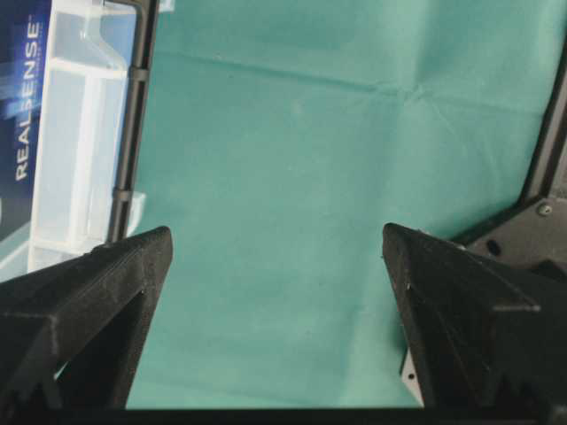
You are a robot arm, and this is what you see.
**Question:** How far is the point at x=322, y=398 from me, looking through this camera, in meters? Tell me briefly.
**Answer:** The z-distance from the camera to the point at x=322, y=398 is 0.438 m.

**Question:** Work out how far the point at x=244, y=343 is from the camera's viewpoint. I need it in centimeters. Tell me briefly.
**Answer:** The camera is separated from the point at x=244, y=343 by 42.6 cm.

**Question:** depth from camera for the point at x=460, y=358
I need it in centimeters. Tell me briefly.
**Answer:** Seen from the camera, the point at x=460, y=358 lies at a depth of 12.1 cm.

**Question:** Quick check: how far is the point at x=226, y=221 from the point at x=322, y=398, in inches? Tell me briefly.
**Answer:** Measured in 3D, the distance from the point at x=226, y=221 to the point at x=322, y=398 is 6.2 in.

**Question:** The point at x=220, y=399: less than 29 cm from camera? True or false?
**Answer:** false

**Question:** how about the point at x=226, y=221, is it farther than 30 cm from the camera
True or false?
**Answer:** true

